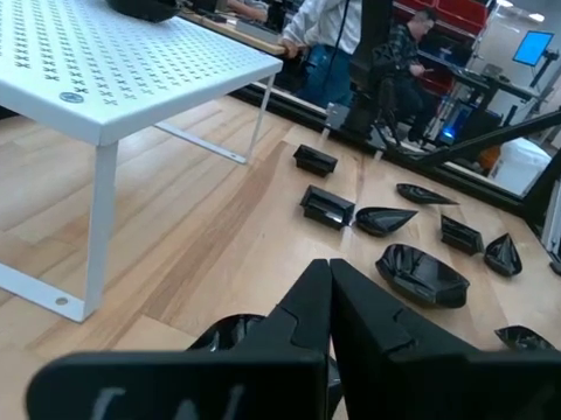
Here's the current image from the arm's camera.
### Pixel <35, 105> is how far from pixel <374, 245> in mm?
The estimated distance from pixel <35, 105> to pixel <374, 245> is 362 mm.

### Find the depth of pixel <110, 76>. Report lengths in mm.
The camera sees pixel <110, 76> at a depth of 227 mm.

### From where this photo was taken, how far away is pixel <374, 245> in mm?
In this image, the depth of pixel <374, 245> is roughly 447 mm.

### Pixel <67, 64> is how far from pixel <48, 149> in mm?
The Euclidean distance from pixel <48, 149> to pixel <67, 64> measures 215 mm.

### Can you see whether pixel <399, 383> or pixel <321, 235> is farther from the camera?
Comparing pixel <399, 383> with pixel <321, 235>, the object at greater depth is pixel <321, 235>.

